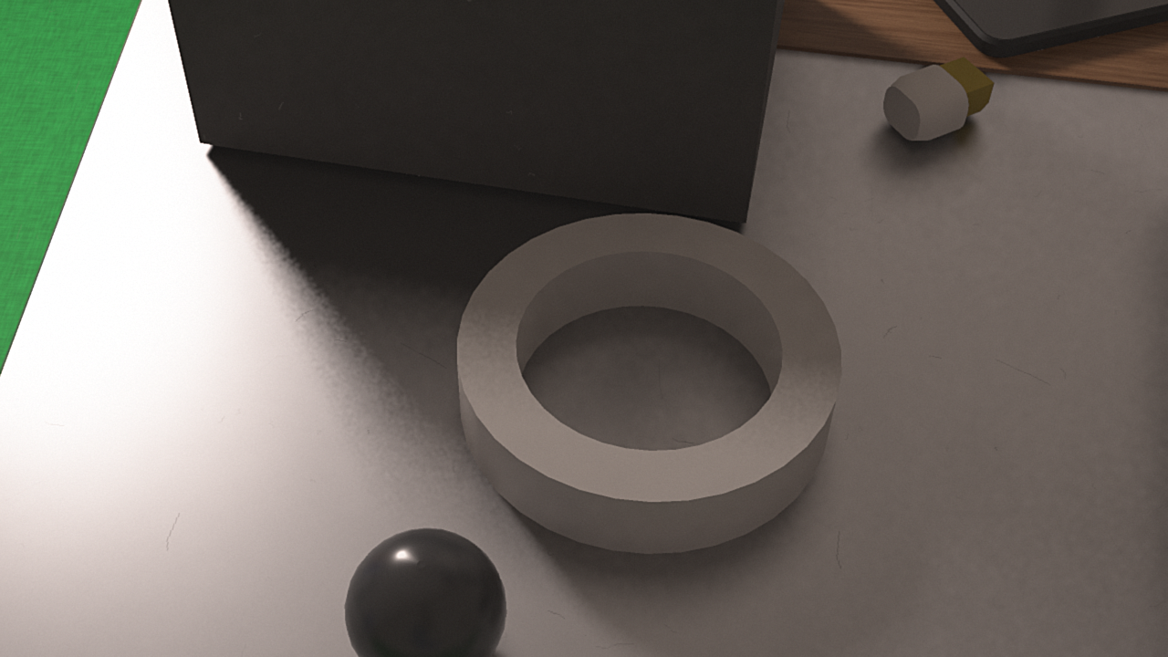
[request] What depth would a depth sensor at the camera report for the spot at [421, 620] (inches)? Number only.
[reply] 13.5
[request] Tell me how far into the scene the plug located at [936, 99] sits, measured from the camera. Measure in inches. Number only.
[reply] 19.9
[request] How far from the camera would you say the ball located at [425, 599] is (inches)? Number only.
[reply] 13.6
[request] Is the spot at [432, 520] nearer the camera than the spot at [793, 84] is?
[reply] yes
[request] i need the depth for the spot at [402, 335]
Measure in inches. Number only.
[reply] 17.8
